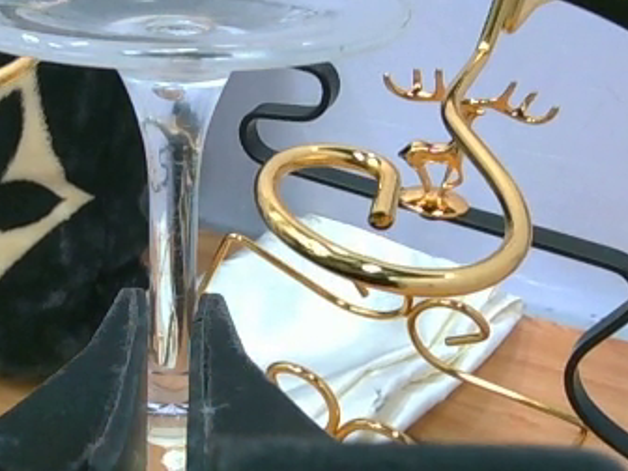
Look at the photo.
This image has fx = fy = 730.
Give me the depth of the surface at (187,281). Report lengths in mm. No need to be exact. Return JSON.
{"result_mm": 129}
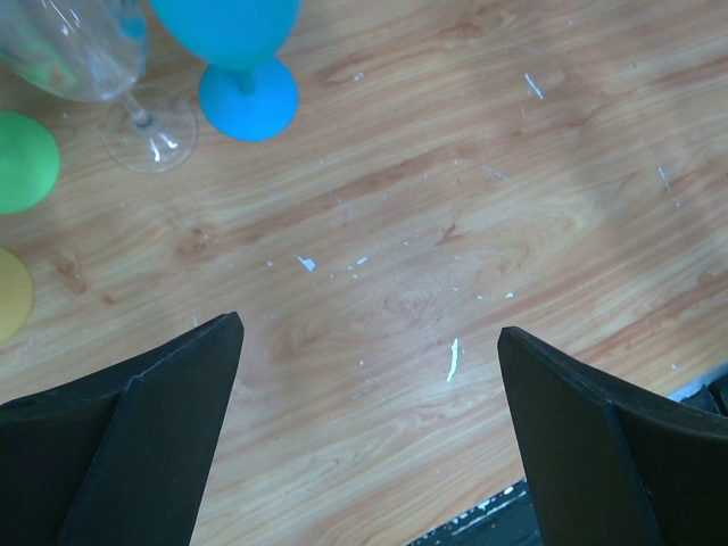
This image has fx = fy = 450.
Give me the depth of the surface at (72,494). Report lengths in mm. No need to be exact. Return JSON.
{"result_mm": 68}
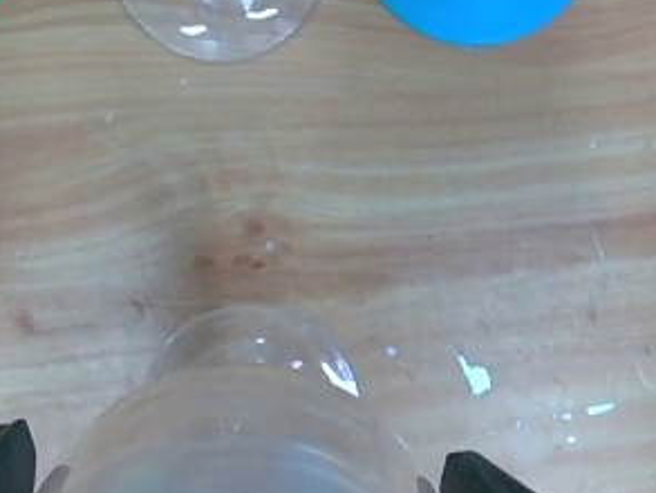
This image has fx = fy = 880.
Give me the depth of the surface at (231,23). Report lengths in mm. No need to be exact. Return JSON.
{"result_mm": 275}
